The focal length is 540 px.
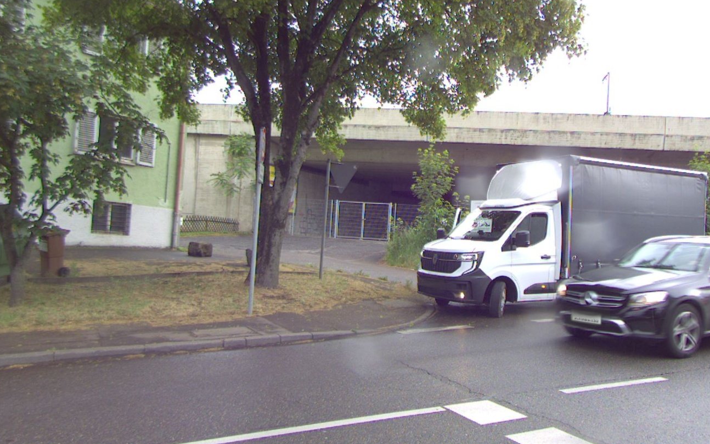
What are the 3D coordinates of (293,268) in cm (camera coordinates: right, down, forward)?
(-153, 112, 1356)

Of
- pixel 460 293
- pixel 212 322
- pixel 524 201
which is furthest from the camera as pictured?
pixel 524 201

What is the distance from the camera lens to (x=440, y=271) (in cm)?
1052

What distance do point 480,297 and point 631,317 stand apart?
12.0ft

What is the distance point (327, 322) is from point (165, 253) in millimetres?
8034

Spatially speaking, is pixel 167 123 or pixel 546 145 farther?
pixel 546 145

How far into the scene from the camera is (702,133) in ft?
90.8

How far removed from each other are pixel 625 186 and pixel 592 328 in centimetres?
543

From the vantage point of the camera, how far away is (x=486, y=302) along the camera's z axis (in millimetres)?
10597

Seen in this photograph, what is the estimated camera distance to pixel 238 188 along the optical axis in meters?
32.0

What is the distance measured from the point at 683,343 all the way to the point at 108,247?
1448cm

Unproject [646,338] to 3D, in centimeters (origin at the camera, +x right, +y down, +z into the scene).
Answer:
(417, 161, 752)

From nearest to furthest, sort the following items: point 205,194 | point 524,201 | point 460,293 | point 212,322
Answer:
point 212,322
point 460,293
point 524,201
point 205,194

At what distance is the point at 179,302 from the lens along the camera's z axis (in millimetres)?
9663

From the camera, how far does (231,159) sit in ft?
107

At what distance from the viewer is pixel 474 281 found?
1028cm

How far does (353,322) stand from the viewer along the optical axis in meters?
8.97

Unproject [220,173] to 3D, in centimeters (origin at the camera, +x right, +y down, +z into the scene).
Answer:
(-794, -276, 3249)

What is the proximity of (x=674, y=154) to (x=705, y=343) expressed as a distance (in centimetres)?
2713

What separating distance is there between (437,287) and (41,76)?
7.40 m

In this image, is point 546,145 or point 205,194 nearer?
point 546,145

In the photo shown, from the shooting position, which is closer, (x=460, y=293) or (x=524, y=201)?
(x=460, y=293)

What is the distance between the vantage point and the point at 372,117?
30830 millimetres
